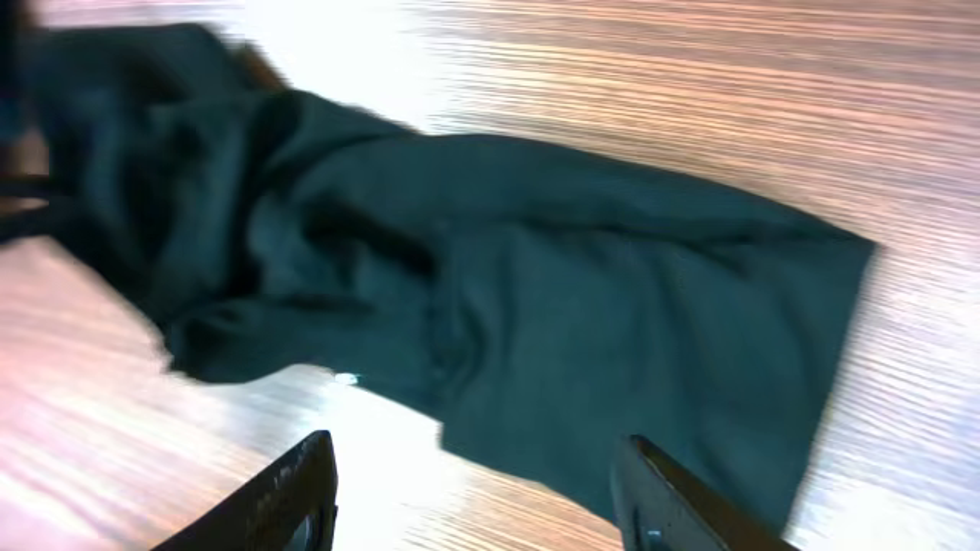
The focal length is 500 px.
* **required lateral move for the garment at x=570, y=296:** right
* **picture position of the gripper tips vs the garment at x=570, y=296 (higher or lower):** lower
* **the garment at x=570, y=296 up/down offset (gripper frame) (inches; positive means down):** 1.5
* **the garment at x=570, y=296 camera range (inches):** 9.4
